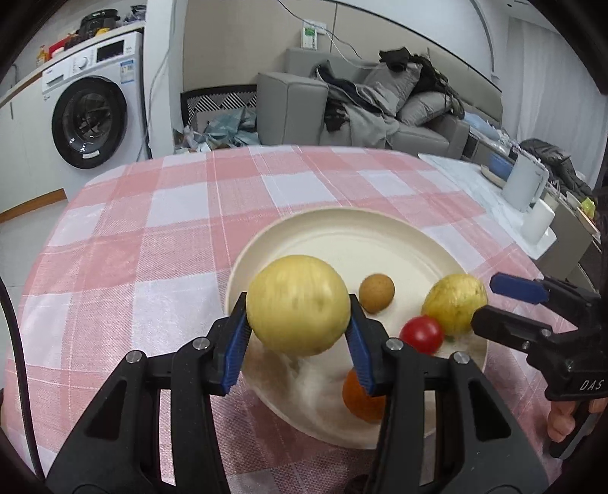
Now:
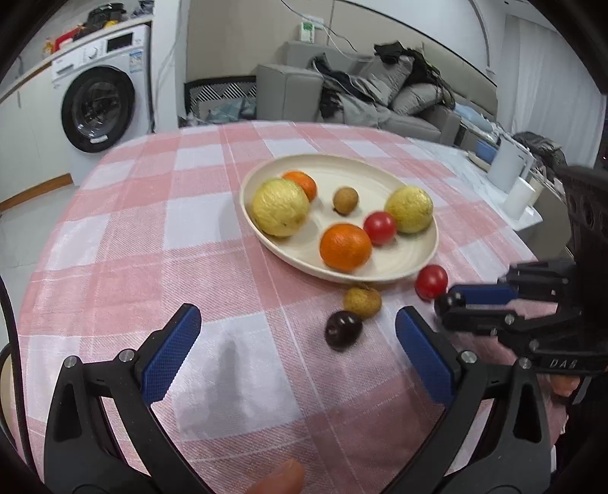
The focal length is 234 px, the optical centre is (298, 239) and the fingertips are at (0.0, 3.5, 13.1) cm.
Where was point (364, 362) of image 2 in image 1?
out of view
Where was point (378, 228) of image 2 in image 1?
[421, 341]
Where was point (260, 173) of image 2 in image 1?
[259, 243]
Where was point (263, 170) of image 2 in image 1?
[264, 237]
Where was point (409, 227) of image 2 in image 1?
[456, 331]
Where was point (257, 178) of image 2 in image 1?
[254, 251]
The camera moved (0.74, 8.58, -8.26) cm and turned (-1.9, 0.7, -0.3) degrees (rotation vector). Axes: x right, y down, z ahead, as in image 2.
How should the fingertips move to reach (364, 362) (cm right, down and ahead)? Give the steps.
In image 1: out of view, so can't triangulate
Estimated depth ≈ 15.8 cm
Right of the camera ≈ 5.2 cm
Down from the camera ≈ 9.6 cm
Offset = (right, down, depth) − fingertips = (5.2, 9.6, 15.8) − (0.0, 3.5, 13.1) = (5.2, 6.1, 2.7) cm
Would the fingertips close on that exact spot? no
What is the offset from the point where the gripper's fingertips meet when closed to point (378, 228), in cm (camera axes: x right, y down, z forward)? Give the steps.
In image 1: (421, 341)
Lens distortion: too large to triangulate
Estimated depth ≈ 23.3 cm
Right of the camera ≈ 8.3 cm
Down from the camera ≈ -1.1 cm
Offset = (right, down, depth) − fingertips = (8.3, -1.1, 23.3) − (0.0, 3.5, 13.1) = (8.3, -4.6, 10.2) cm
Would the fingertips close on that exact spot? no
